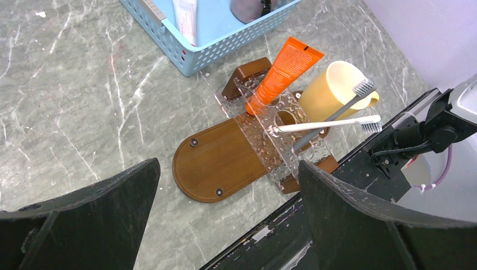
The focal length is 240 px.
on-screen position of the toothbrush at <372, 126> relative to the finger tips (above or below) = Above.
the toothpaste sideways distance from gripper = 3.4 in left.
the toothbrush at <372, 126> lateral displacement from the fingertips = 6.0 in right.
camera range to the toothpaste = 16.3 in.
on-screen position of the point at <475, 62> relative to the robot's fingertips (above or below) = Above.
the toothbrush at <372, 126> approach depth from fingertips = 3.8 in.
